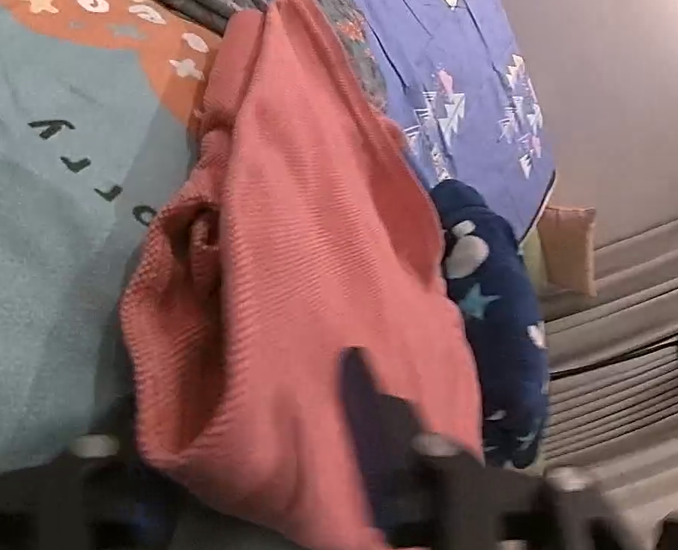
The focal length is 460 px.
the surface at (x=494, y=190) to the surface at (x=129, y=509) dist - 1276 millimetres.
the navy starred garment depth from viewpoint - 495 millimetres.
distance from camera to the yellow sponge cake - No yellow sponge cake in this image.
